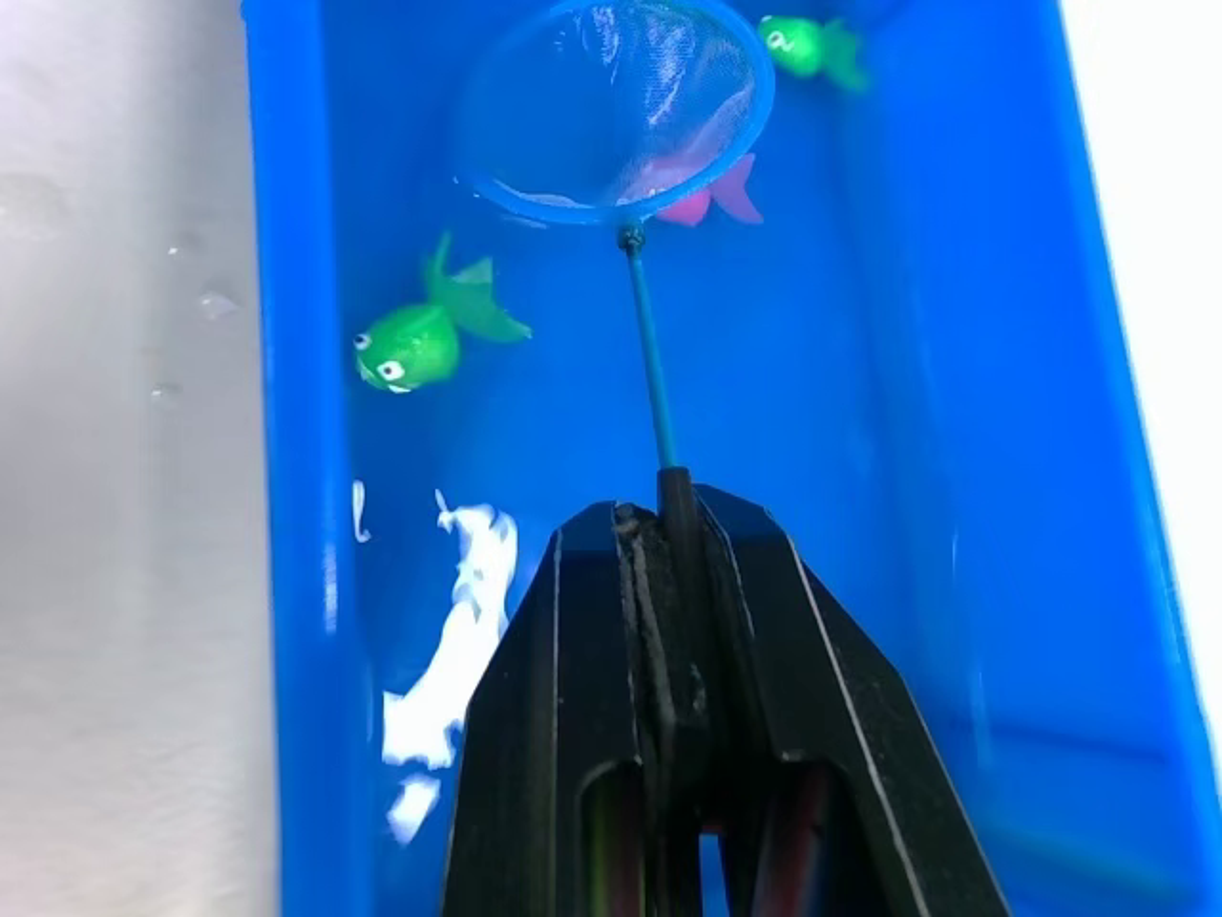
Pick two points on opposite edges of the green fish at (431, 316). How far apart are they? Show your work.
True size ≈ 3.4 cm
Edges: (357, 359), (491, 282)
Size in pixels = √((491 - 357)² + (359 - 282)²) = 155 px
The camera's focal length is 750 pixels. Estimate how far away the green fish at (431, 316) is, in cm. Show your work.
Distance from the camera = focal length × true size / size in pixels = 750 × 3.4 / 155 = 16.5 cm
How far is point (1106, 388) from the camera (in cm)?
16.0
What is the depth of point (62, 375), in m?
0.151
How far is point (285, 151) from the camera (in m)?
0.117
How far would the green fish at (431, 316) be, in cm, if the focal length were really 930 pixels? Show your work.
Distance from the camera = focal length × true size / size in pixels = 930 × 3.4 / 155 = 20.4 cm
